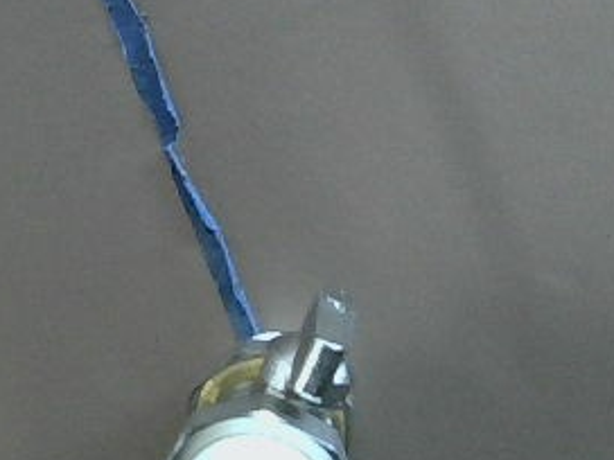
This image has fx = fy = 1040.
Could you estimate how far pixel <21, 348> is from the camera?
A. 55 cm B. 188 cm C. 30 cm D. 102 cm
C.
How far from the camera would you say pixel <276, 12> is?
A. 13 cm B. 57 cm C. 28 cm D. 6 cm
C.
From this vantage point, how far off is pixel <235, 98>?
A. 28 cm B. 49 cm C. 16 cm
A.
